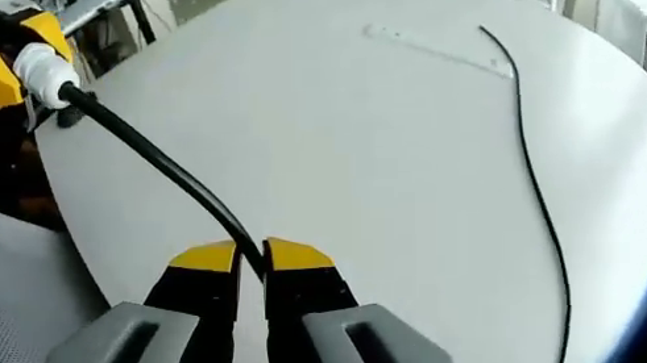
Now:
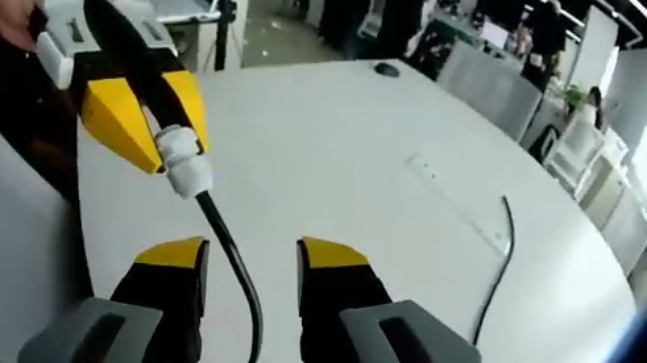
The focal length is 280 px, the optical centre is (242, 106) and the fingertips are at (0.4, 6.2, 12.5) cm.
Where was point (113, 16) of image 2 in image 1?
out of view
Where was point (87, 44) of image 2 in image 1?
out of view
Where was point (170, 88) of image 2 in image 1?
[28, 28]
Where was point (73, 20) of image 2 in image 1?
out of view
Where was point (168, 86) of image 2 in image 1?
[26, 27]
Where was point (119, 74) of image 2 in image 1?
out of view
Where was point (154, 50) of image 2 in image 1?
[16, 14]
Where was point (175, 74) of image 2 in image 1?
[33, 18]
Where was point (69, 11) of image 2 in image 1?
out of view
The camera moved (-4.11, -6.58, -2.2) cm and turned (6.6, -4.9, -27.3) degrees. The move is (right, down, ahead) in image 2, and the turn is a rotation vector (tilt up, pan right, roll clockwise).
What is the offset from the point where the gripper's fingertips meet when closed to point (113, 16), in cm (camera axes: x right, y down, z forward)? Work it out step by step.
In image 1: out of view, so can't triangulate
Estimated depth: about 16.2 cm
Right of the camera: about -8.4 cm
Down from the camera: about -5.9 cm
From the fingertips = (right, down, depth) - fingertips = (-8.4, -5.9, 16.2) - (0.4, 6.2, 12.5) = (-8.8, -12.1, 3.7) cm
Would the fingertips close on that exact spot? no
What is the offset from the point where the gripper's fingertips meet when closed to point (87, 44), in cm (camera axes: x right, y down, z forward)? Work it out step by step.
In image 1: out of view, so can't triangulate
Estimated depth: about 13.6 cm
Right of the camera: about -8.6 cm
Down from the camera: about -3.5 cm
From the fingertips = (right, down, depth) - fingertips = (-8.6, -3.5, 13.6) - (0.4, 6.2, 12.5) = (-9.0, -9.7, 1.1) cm
Would the fingertips close on that exact spot? no
